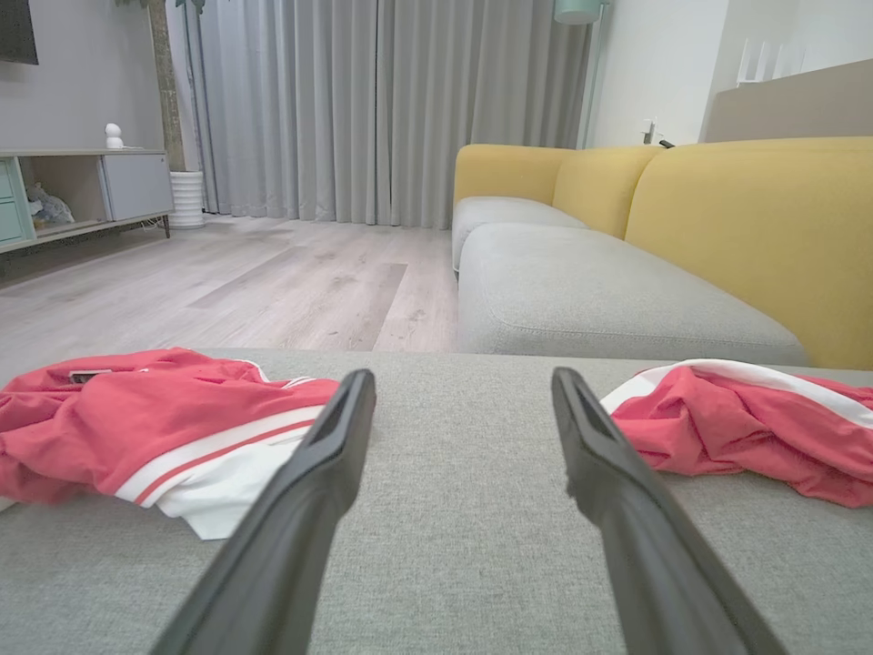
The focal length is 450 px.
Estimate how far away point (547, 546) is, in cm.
23.8
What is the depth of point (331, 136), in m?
3.445
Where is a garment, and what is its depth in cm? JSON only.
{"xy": [862, 444], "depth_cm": 26.6}
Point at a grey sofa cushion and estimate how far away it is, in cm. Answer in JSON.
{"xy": [566, 294], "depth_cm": 79.0}
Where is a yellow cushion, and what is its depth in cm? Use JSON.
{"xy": [870, 235], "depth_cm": 68.2}
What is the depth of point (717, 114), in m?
1.665
